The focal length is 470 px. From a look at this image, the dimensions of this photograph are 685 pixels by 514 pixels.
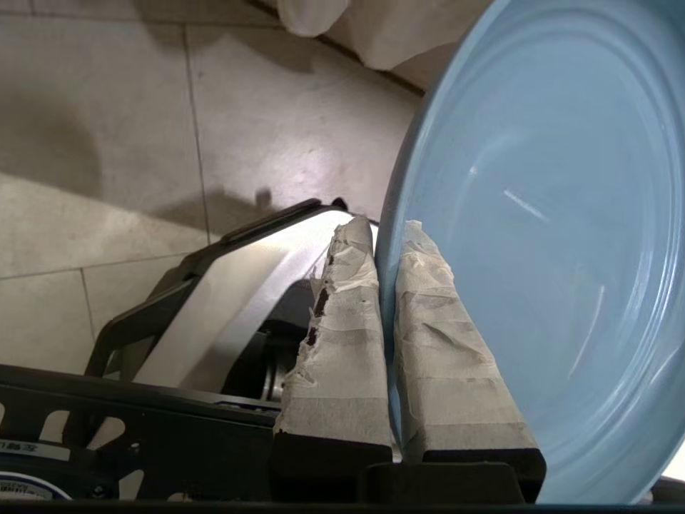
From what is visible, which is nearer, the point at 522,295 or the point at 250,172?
the point at 522,295

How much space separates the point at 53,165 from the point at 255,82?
0.297m

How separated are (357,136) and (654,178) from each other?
0.617 metres

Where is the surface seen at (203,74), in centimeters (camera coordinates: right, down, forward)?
(-19.7, -25.8, 65.7)

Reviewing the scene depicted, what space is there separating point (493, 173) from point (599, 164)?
0.167ft

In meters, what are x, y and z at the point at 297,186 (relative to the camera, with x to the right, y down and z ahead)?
(-0.073, -0.113, 0.748)

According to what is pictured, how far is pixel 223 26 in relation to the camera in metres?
0.654

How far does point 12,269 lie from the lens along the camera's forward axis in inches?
23.76

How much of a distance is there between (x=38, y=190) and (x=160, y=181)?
15.1 cm

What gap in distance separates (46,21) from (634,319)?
69.1 centimetres

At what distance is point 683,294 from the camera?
7.82 inches

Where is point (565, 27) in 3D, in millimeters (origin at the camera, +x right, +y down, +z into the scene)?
(76, -78, 158)

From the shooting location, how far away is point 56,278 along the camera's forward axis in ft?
2.059

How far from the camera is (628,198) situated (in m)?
0.190

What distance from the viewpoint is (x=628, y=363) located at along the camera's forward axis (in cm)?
19.5

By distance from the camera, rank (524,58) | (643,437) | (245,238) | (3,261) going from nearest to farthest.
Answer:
1. (524,58)
2. (643,437)
3. (245,238)
4. (3,261)

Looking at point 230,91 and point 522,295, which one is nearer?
point 522,295

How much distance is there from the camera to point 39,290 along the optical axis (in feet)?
2.038

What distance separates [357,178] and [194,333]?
411mm

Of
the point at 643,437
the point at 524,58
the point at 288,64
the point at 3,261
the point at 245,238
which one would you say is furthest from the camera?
the point at 288,64

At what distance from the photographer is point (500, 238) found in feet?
0.558

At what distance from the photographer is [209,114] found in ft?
2.201

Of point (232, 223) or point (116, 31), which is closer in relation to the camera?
point (116, 31)
